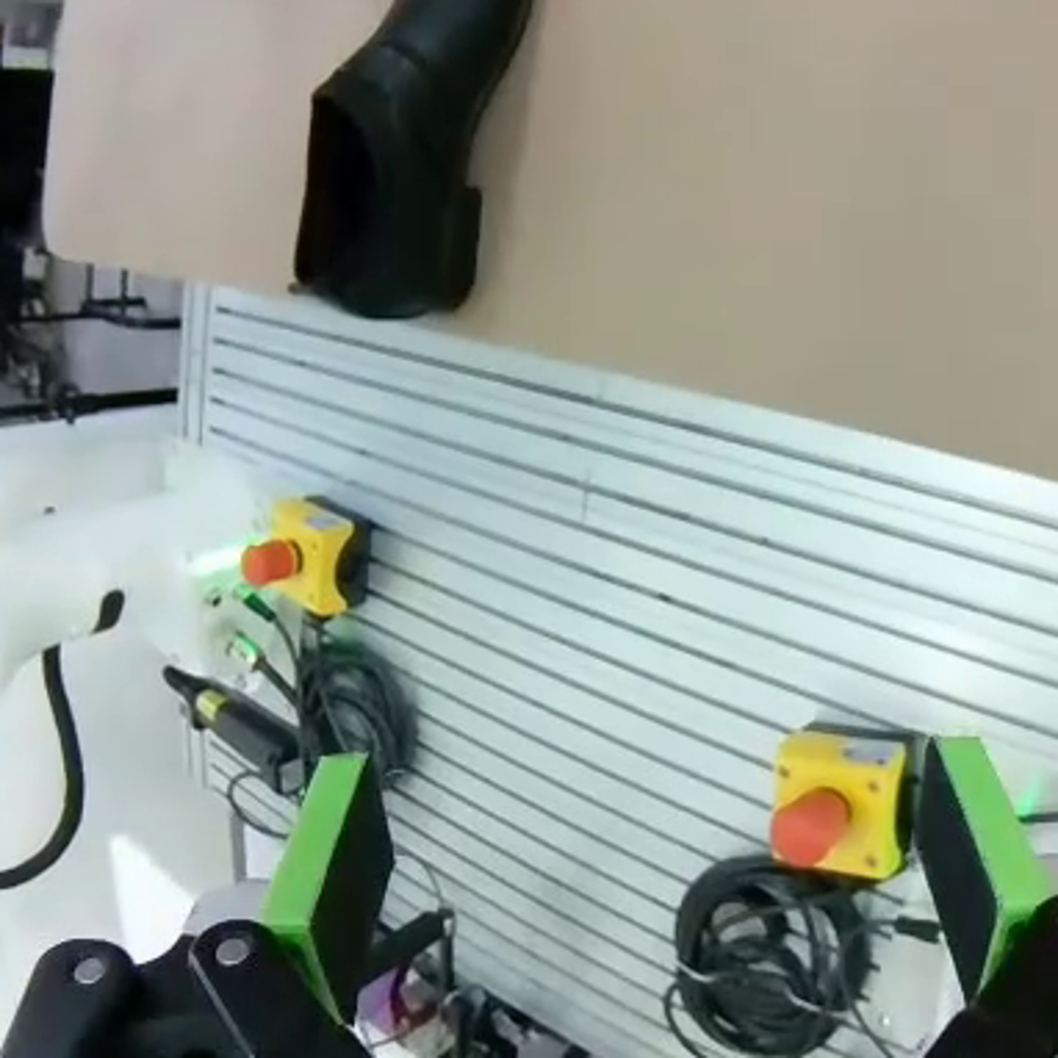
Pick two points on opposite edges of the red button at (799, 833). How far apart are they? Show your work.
Actual size ~ 4.9 cm
Endpoints: (776, 857), (837, 796)
Size in pixels = sqrt((837 - 776)**2 + (857 - 796)**2) = 86 px
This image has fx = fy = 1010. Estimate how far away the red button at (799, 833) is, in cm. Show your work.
Depth = focal length * actual size / size in pixels = 1010 * 4.9 / 86 = 57.5 cm
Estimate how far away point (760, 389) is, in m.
0.474
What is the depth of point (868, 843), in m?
0.552
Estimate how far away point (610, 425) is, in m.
0.689
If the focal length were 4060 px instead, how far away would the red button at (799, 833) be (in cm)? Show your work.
Depth = focal length * actual size / size in pixels = 4060 * 4.9 / 86 = 231.3 cm
